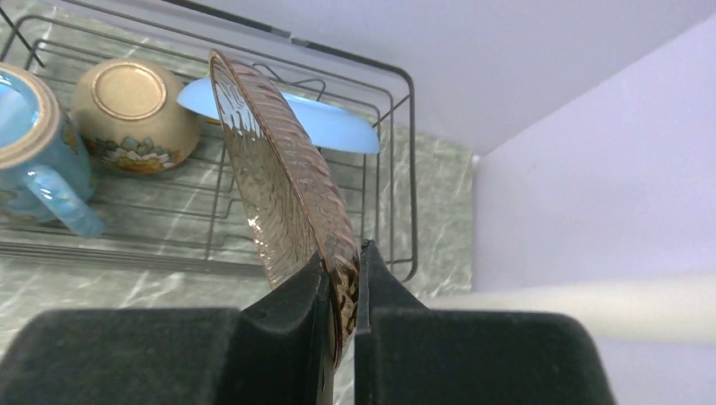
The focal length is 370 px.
As for the surface at x=470, y=193 and the surface at x=509, y=100, the farther away is the surface at x=470, y=193.
As for the surface at x=31, y=199 and the surface at x=662, y=27, the farther away is the surface at x=662, y=27.
As for the surface at x=191, y=302 and the surface at x=516, y=124, the farther away is the surface at x=516, y=124.
